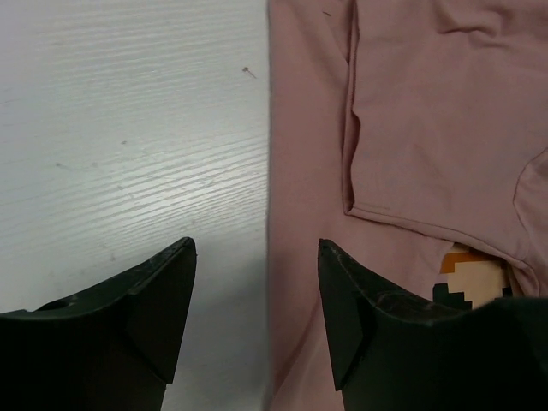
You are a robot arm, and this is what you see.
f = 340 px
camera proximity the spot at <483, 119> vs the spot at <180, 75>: The spot at <180, 75>
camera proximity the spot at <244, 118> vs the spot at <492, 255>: The spot at <244, 118>
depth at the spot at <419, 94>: 228 mm
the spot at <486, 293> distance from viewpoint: 240 mm
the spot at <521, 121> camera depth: 246 mm
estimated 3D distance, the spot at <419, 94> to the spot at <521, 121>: 86 mm
